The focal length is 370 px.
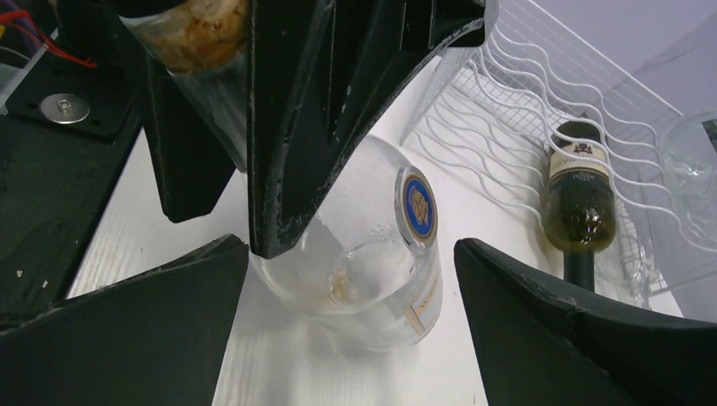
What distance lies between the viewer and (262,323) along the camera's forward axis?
0.858 ft

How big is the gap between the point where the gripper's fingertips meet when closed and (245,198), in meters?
0.184

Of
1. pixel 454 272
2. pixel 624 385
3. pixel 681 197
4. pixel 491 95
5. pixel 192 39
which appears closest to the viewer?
pixel 624 385

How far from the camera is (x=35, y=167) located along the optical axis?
0.813 ft

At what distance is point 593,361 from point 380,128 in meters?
0.387

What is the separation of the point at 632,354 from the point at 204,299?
102 millimetres

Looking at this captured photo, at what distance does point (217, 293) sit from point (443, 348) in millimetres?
251

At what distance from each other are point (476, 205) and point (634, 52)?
498mm

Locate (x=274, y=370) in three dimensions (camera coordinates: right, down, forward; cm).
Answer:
(-5.6, 11.6, 24.8)

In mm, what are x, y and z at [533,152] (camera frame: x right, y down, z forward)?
(273, -75, 555)

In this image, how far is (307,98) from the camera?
0.291 feet

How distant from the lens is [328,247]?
0.155 meters

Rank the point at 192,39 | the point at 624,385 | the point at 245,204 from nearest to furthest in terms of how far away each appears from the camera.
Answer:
the point at 624,385
the point at 192,39
the point at 245,204

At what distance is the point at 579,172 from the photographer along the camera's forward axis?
44.1cm

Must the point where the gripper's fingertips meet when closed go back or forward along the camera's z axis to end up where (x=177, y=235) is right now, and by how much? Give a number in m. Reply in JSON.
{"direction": "forward", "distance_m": 0.119}

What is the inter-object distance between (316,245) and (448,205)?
0.952 feet

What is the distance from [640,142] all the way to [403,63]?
0.528m

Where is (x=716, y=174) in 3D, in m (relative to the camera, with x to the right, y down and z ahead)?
(0.364, -0.027, 0.364)

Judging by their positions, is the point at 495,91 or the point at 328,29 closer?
the point at 328,29

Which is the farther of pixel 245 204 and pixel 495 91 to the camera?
pixel 495 91

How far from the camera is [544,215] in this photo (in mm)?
450

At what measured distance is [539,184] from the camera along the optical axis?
518 millimetres

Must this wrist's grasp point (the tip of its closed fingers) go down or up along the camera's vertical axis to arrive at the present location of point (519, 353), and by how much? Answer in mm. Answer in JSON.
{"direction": "down", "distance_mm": 22}

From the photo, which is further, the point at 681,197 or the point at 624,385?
the point at 681,197

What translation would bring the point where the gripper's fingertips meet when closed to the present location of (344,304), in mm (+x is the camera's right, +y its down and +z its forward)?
(-2, 27, 11)

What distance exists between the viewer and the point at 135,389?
7.2 centimetres

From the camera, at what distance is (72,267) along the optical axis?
22.9 centimetres
